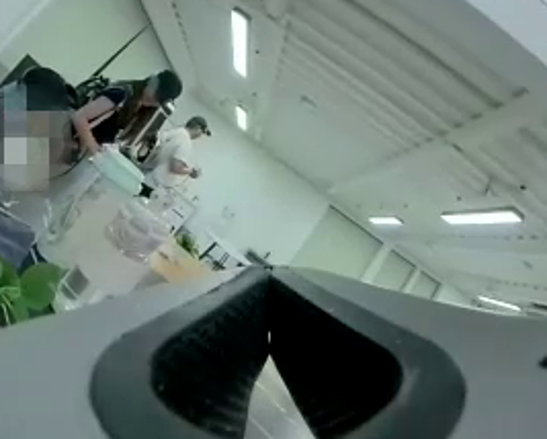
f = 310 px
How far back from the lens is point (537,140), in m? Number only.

1.93

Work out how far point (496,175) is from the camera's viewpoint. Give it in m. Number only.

2.65

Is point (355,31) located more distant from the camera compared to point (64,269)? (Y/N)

Y

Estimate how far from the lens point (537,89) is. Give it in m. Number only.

1.30

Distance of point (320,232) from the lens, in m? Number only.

5.65

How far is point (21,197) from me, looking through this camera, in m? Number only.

0.48

